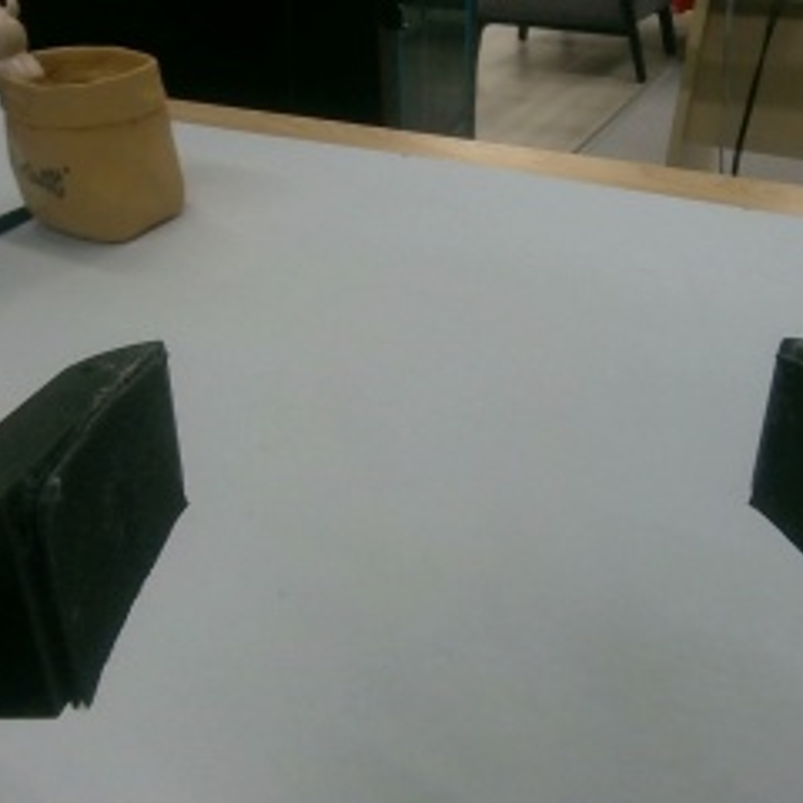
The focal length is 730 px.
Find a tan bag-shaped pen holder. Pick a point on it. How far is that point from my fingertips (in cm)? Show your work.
Where the fingertips would meet: pixel (474, 443), depth: about 11.2 cm
Tan bag-shaped pen holder: pixel (95, 162), depth: about 34.0 cm
Ahead = object depth - fingertip depth = 34.0 - 11.2 = 22.8 cm
Right of the fingertips: about -16.0 cm
Down from the fingertips: about -11.9 cm
Straight-line distance = sqrt(ahead^2 + right^2 + down^2) = sqrt(22.8^2 + (-16.0)^2 + (-11.9)^2) = 30.3 cm
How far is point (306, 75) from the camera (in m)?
1.462
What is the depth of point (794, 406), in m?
0.091
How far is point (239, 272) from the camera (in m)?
0.339
